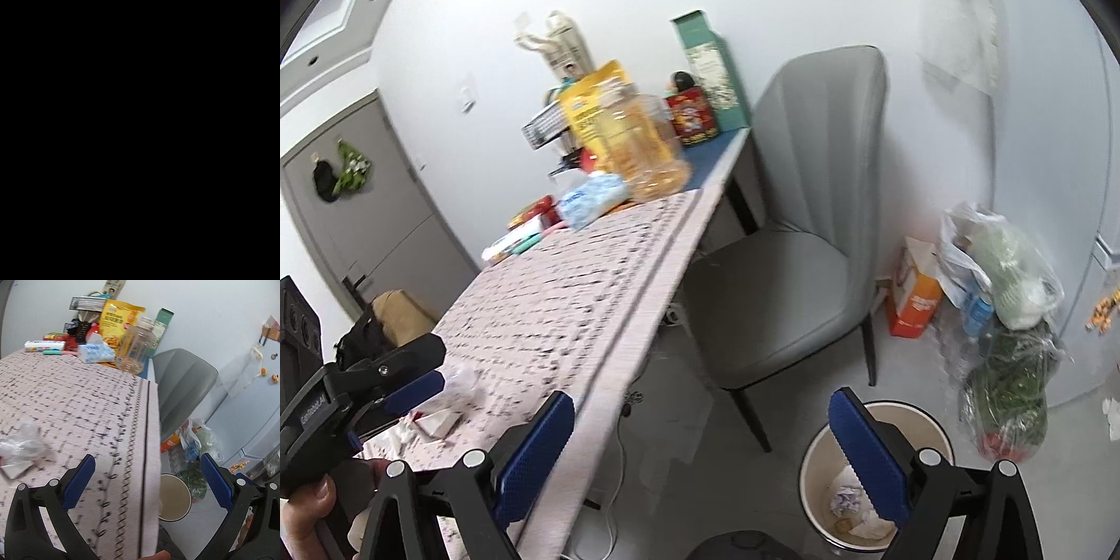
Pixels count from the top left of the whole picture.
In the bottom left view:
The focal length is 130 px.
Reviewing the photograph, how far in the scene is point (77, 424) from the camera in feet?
0.79

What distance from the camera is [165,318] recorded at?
2.077ft

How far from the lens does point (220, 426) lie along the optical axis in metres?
0.98

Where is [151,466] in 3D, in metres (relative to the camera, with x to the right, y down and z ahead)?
(0.022, 0.086, 0.236)

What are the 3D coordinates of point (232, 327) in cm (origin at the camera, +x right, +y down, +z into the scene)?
(68.1, -69.6, 62.3)

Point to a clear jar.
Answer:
(135, 344)

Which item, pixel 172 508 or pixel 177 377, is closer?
pixel 172 508

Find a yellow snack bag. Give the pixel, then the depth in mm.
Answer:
(118, 316), 490 mm

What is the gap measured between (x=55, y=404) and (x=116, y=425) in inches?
5.77

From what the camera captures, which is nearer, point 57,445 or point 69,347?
point 57,445

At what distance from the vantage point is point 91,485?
0.558ft

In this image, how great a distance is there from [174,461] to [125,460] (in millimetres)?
1010

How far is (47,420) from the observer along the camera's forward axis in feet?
0.70

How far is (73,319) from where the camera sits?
66.2 centimetres

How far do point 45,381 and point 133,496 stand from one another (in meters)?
0.35

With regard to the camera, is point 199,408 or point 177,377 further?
point 199,408

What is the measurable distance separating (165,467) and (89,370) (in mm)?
1030

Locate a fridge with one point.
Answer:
(272, 391)

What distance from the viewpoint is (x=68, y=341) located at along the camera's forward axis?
1.589 feet

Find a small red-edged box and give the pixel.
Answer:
[14,466]

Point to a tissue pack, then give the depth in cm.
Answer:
[96,352], 42.9 cm

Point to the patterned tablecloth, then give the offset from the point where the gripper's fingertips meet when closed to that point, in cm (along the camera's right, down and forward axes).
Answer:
(71,391), offset (-18.0, -10.4, 16.9)

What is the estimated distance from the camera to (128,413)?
32.2cm
